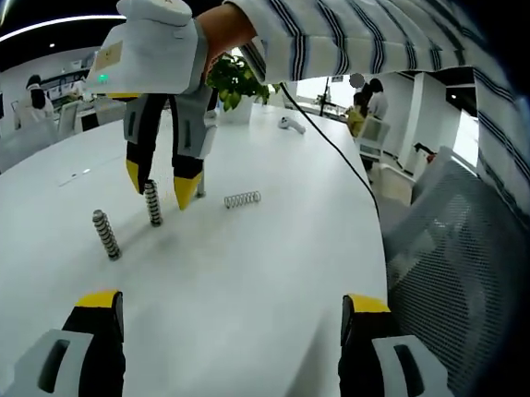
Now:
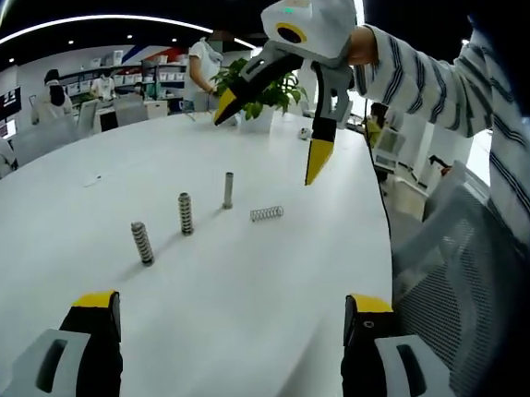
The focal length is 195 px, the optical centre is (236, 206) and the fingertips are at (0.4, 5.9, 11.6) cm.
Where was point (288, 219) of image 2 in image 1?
[267, 204]
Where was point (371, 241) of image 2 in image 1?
[360, 227]
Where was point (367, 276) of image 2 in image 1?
[359, 264]
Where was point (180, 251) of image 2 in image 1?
[150, 243]
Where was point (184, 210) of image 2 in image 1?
[150, 198]
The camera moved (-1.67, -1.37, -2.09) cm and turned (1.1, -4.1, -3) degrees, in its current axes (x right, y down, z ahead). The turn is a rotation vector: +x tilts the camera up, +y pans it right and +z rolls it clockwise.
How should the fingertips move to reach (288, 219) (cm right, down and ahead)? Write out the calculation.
Match in image 1: (267, 204)
Lens distortion: small
Corrected for the turn = (267, 204) rotated by (-1.1, 4.1, 3) degrees = (281, 210)
Parallax in y = 210 - 219 = -9 px, too small to triangulate
Estimated depth ≈ 30.1 cm
Right of the camera ≈ 8.3 cm
Down from the camera ≈ 2.0 cm
From the fingertips = (right, down, depth) - fingertips = (8.3, 2.0, 30.1) - (0.4, 5.9, 11.6) = (7.9, -3.9, 18.5) cm
Is that point where the fingertips would close? no
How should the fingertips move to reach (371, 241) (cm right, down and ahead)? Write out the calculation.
Match in image 1: (360, 227)
Lens distortion: too large to triangulate
Estimated depth ≈ 26.4 cm
Right of the camera ≈ 22.4 cm
Down from the camera ≈ 5.8 cm
From the fingertips = (right, down, depth) - fingertips = (22.4, 5.8, 26.4) - (0.4, 5.9, 11.6) = (22.0, -0.1, 14.8) cm
Is that point where the fingertips would close? no
